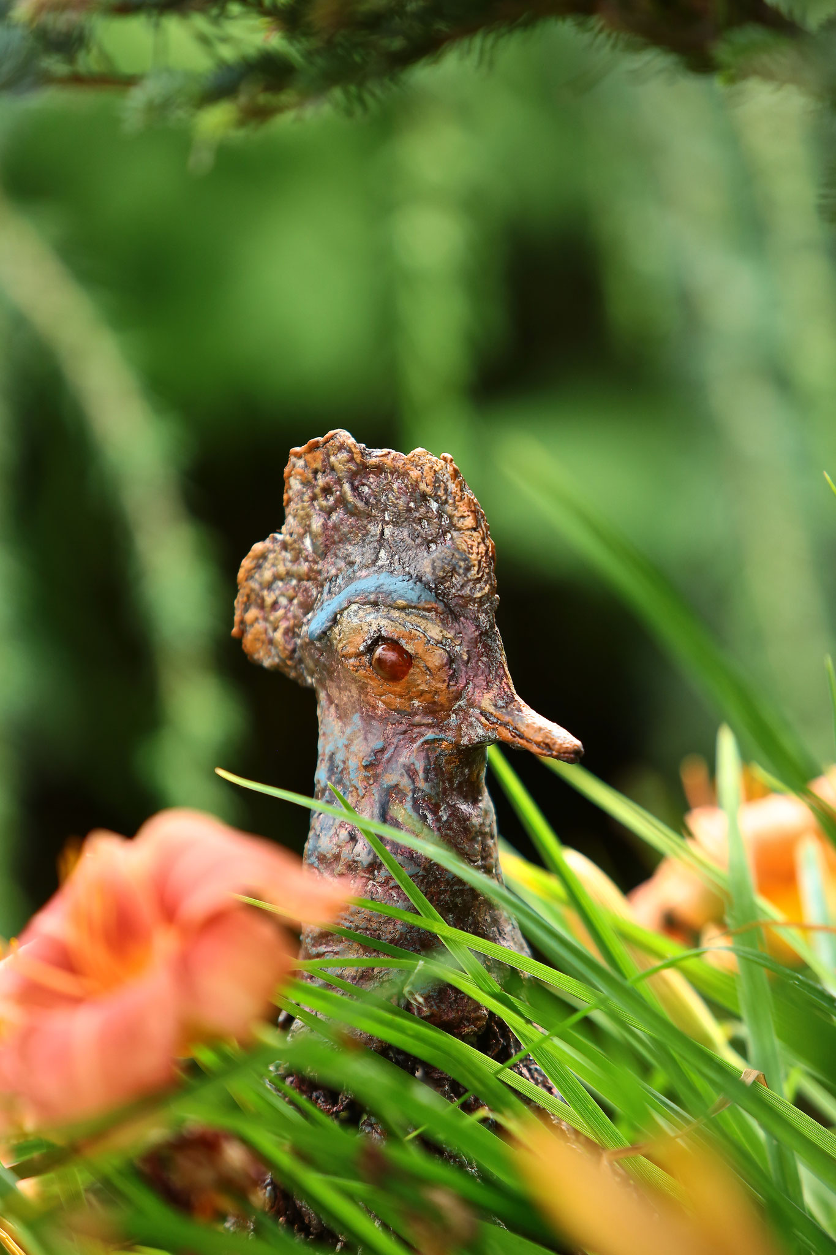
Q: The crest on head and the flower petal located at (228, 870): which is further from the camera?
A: crest on head
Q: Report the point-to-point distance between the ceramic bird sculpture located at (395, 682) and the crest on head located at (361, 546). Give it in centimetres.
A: 5.4
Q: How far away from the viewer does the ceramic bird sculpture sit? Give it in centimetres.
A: 50.5
